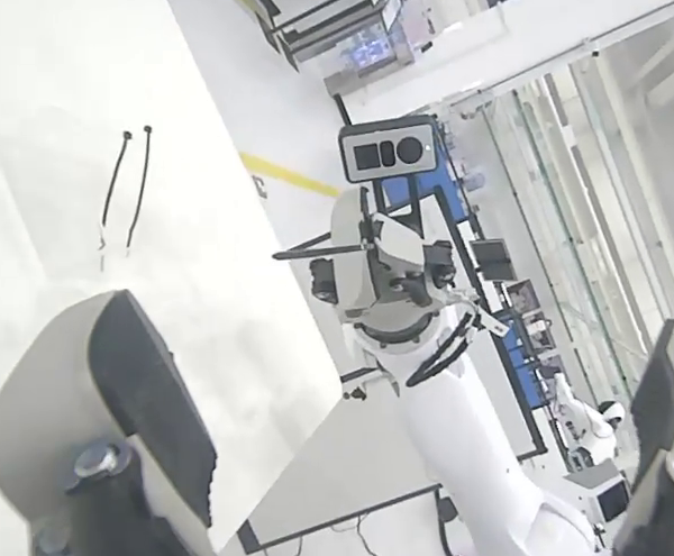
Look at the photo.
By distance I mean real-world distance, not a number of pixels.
The vector from the point at (574,238) to the point at (70,92) has a length of 494 cm.
The vector from the point at (408,11) to the point at (481,155) has a length of 142 cm.
The vector from the point at (654,161) to the point at (595,292) has a length of 131 cm.
Along the camera's viewing axis, the point at (334,459) is 150 cm out.
Measured from the camera, the point at (595,292) is 472 cm away.
